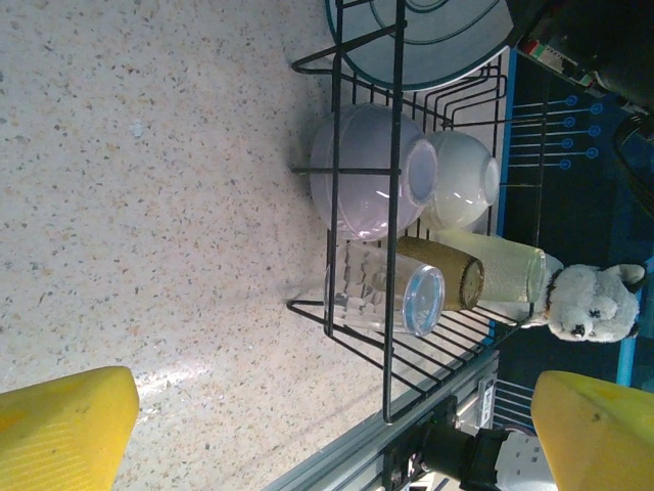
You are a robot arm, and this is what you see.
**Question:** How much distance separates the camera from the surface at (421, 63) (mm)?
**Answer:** I'd say 287mm.

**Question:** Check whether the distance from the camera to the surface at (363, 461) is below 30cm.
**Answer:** No.

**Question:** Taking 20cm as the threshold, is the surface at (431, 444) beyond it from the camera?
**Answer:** Yes.

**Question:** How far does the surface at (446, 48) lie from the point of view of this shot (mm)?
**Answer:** About 285mm.

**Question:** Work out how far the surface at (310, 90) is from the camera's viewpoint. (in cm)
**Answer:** 33.1cm.

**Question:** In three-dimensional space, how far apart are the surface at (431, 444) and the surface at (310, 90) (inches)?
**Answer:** Looks like 18.4in.

